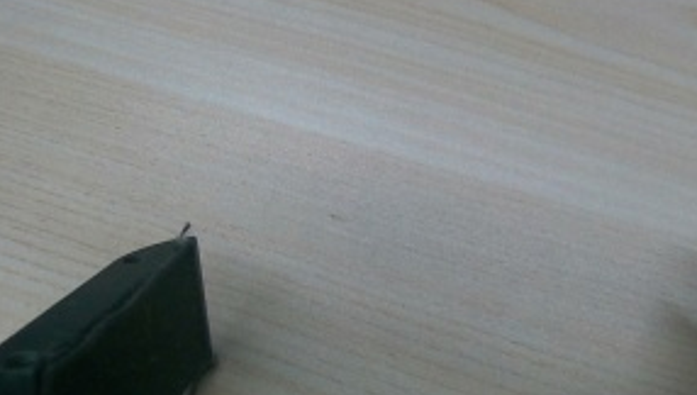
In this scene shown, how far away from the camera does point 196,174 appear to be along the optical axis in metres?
0.140

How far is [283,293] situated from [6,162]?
83 millimetres

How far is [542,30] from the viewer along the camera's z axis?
0.150 meters

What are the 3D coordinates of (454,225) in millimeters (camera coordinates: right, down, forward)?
(25, 7, 125)

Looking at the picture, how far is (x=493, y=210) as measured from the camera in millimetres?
125

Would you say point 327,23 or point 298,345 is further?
point 327,23

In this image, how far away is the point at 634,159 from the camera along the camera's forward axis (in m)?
0.127

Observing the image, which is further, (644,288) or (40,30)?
(40,30)

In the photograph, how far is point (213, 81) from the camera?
15.4cm

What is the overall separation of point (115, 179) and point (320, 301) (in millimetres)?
63

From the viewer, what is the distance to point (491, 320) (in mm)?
113

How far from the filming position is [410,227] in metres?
0.126

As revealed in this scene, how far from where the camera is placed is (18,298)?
13.0 centimetres

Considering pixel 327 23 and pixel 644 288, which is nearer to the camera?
pixel 644 288

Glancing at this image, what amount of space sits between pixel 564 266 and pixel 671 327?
0.086 ft

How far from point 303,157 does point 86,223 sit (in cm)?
5.5

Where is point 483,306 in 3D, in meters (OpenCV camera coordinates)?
(0.030, 0.024, 0.115)

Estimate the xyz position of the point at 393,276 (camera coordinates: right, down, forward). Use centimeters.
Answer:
(1.1, 1.8, 12.1)

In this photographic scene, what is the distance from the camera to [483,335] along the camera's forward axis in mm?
112

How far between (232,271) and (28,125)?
0.073 meters
